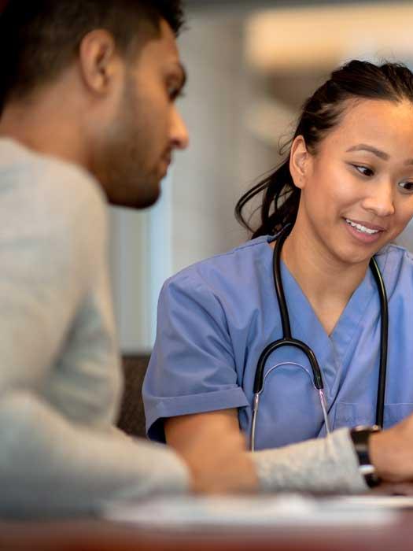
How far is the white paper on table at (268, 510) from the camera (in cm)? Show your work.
Edge pixels: (105, 514), (397, 512)
Actual size ≈ 21.4 cm
Size in the image = √((397 - 105)² + (514 - 512)²) = 292 px
Focal length ≈ 1950 px
Distance = focal length · actual size / size in the image = 1950 · 21.4 / 292 = 142.9 cm
